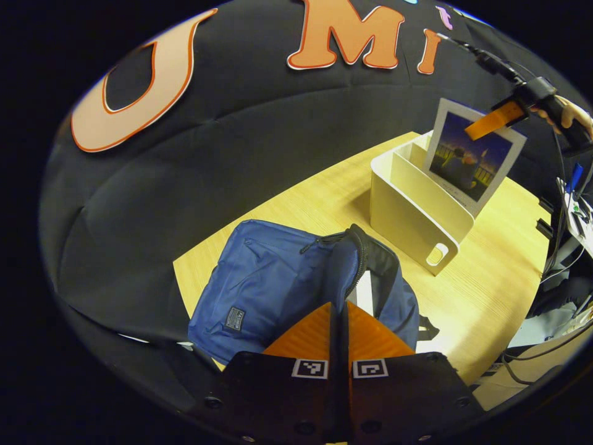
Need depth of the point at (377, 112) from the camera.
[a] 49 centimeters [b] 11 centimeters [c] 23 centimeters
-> [a]
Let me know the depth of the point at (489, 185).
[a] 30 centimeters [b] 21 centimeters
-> [b]
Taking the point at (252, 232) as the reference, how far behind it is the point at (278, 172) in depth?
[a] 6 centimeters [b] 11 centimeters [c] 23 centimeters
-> [b]
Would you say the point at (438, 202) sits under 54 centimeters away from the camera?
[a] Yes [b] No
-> [a]
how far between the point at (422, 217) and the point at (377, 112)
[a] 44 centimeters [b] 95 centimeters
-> [a]
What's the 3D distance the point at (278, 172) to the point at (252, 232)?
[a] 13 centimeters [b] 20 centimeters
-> [b]
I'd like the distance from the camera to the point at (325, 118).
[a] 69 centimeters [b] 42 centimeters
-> [b]
